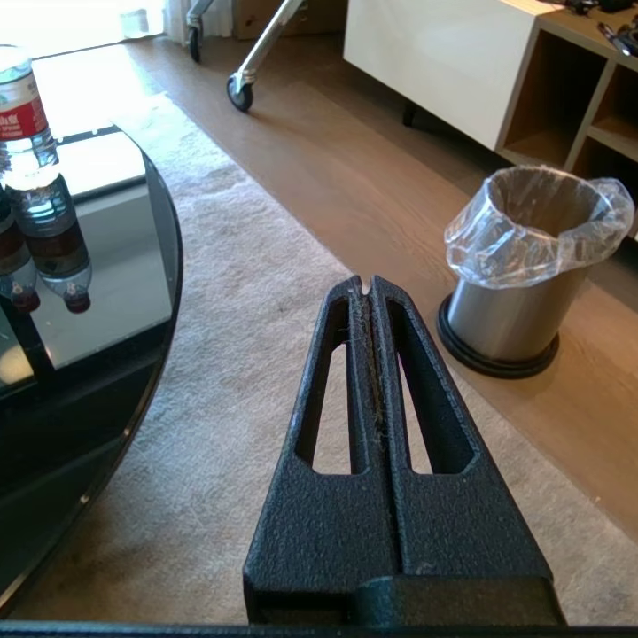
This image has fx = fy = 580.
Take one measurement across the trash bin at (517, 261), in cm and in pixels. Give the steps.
Actual size ≈ 37.1 cm
Edge pixels: (458, 360), (571, 173)
Apparent size = √((571 - 458)² + (360 - 173)²) = 218 px
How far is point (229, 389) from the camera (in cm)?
99.9
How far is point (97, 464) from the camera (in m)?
0.400
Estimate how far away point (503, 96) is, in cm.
130.0
